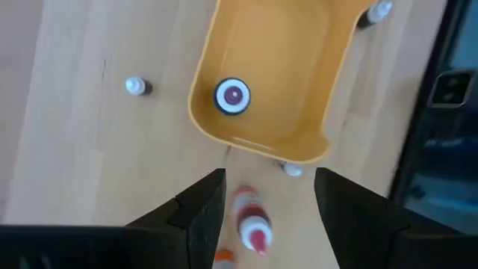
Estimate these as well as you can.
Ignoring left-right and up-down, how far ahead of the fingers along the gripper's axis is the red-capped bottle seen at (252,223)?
about 3.3 inches
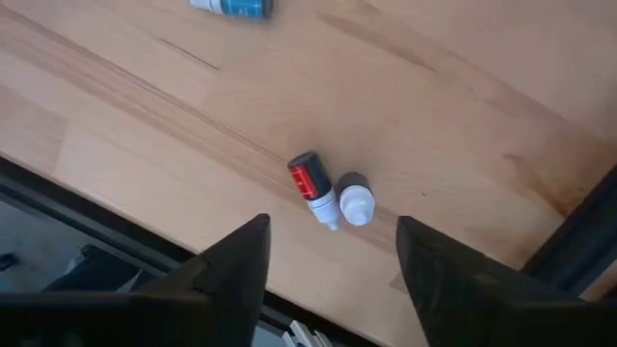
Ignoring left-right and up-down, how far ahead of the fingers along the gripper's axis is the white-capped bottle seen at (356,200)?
about 2.2 inches
